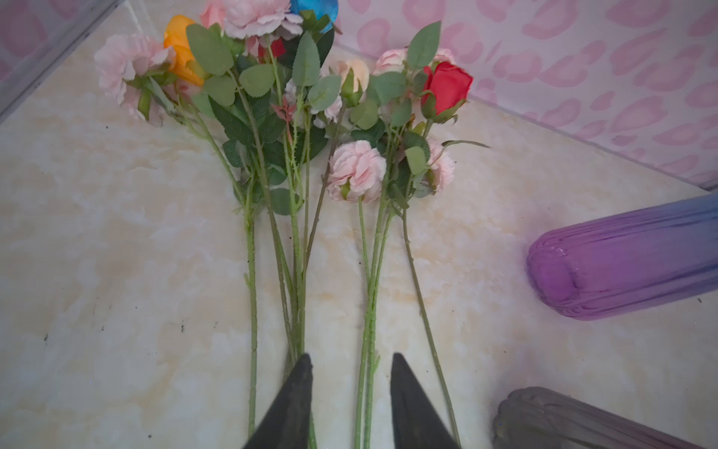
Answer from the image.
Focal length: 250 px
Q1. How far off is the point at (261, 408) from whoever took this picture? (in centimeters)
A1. 21 centimeters.

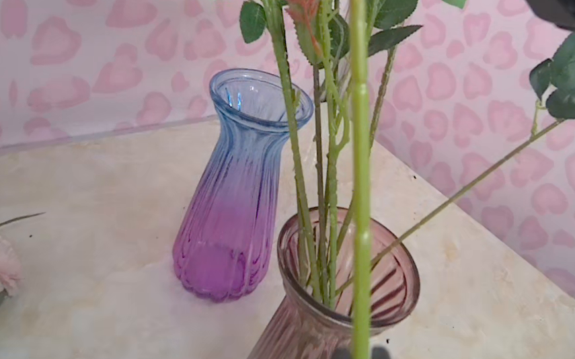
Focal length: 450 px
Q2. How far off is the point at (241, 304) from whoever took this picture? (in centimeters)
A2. 53 centimeters.

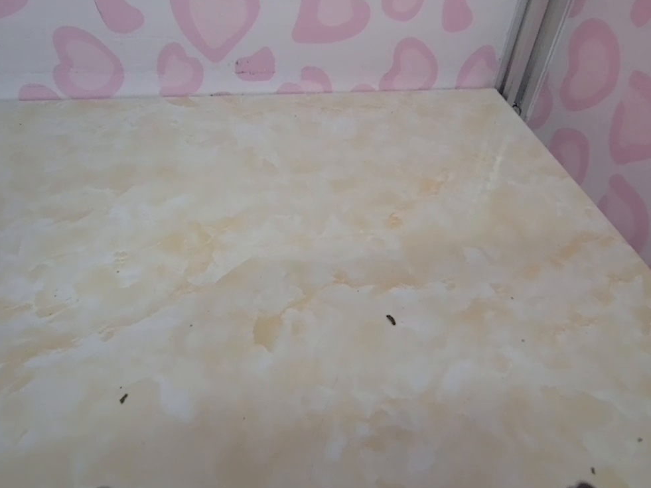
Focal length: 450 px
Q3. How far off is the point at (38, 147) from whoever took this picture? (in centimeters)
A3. 33 centimeters.

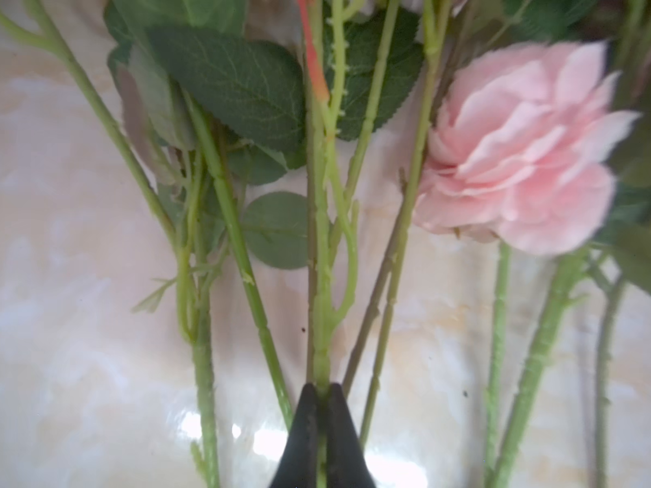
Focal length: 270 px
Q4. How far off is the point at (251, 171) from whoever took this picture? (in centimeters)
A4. 11 centimeters.

